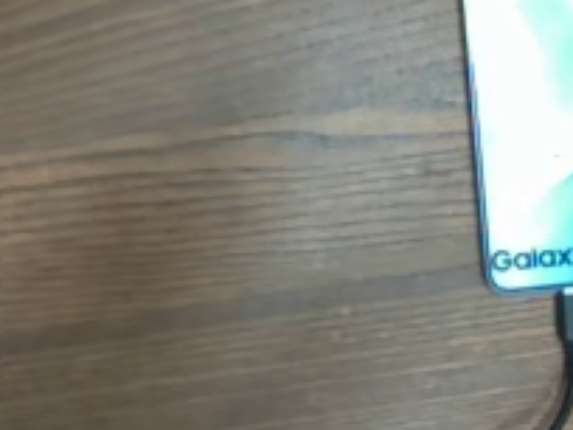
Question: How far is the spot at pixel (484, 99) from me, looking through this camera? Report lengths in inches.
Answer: Somewhere near 15.2 in.

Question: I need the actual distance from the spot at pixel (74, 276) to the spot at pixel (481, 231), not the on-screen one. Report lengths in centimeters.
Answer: It's about 17.3 cm.

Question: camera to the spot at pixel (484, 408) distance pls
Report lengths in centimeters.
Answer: 39.8 cm, roughly.

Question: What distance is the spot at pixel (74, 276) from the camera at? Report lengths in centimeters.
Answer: That's 39.2 cm.

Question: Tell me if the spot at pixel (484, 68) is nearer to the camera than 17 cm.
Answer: no

